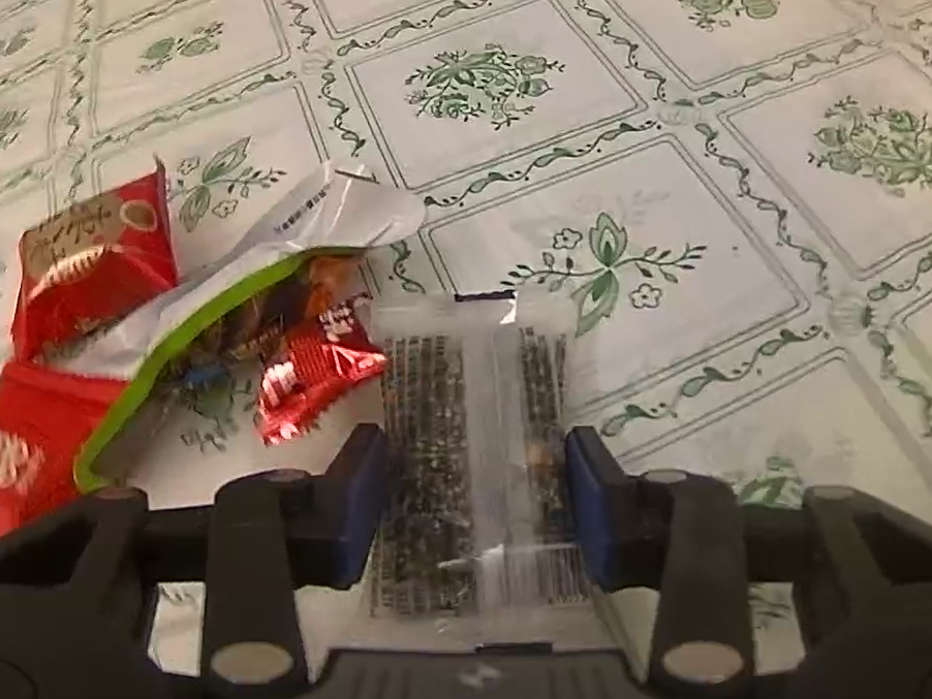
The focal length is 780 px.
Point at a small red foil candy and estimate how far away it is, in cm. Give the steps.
Location: (331, 354)
Endpoints: (259, 410), (364, 329)
Apparent span = √((364 − 259)² + (410 − 329)²) = 133 px
Physical span ≈ 3.0 cm
Depth = focal length × physical span / apparent span = 780 × 3.0 / 133 = 17.6 cm
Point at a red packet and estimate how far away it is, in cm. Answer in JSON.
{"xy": [37, 420], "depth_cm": 16.9}
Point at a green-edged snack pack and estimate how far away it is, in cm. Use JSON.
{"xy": [290, 266], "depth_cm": 18.7}
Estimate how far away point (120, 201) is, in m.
0.211
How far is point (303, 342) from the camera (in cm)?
16.9
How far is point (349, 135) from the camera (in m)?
0.253
